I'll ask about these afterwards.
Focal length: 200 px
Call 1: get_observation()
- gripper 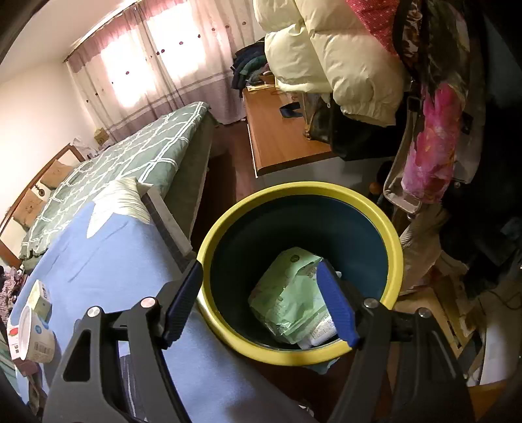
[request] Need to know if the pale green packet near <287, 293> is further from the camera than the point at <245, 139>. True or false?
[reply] false
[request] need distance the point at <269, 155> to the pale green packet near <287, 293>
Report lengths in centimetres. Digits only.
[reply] 45.1
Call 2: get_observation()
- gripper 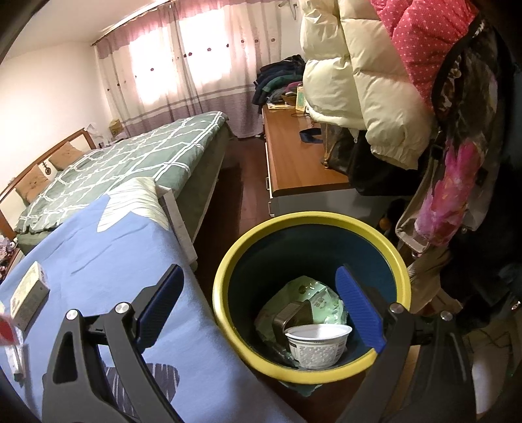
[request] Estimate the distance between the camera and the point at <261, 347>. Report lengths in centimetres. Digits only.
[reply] 25.2
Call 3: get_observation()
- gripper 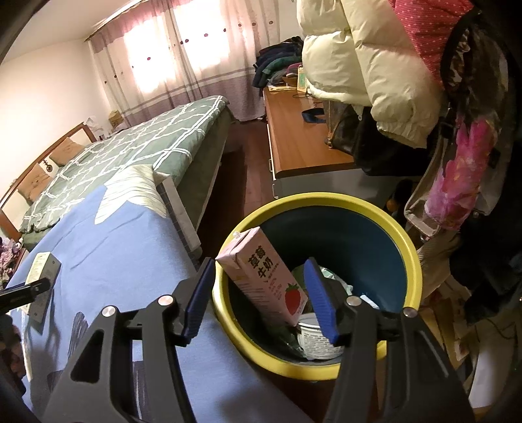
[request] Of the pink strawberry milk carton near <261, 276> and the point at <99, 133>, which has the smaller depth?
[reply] pink strawberry milk carton near <261, 276>
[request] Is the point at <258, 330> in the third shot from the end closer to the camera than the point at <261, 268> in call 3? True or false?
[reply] false
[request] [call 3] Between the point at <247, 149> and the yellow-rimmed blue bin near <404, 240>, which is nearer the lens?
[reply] yellow-rimmed blue bin near <404, 240>
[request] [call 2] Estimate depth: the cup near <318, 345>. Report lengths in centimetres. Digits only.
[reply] 19.5
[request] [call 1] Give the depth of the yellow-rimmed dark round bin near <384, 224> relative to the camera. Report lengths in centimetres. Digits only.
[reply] 19.6
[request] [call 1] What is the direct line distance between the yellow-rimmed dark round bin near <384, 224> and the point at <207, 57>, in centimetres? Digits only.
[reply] 287.9
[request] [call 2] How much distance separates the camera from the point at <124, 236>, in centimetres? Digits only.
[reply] 23.4
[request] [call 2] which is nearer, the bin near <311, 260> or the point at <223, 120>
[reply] bin near <311, 260>
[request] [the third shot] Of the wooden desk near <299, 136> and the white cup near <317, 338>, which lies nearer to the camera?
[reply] white cup
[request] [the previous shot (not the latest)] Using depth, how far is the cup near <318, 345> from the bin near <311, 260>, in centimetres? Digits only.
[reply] 15.0
